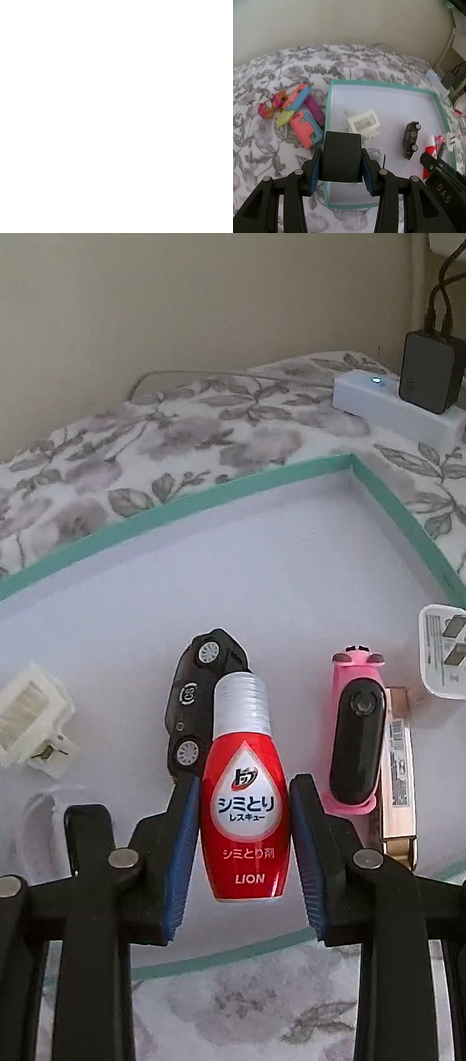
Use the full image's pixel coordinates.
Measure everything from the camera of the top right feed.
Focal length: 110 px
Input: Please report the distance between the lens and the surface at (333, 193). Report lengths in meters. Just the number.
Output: 0.146
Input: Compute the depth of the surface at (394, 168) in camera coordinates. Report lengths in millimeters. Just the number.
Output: 172
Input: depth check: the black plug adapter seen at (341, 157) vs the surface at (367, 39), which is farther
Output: surface at (367, 39)
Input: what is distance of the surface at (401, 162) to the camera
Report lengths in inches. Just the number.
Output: 7.0
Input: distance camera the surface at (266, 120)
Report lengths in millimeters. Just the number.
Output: 200
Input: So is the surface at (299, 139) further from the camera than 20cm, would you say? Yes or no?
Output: No
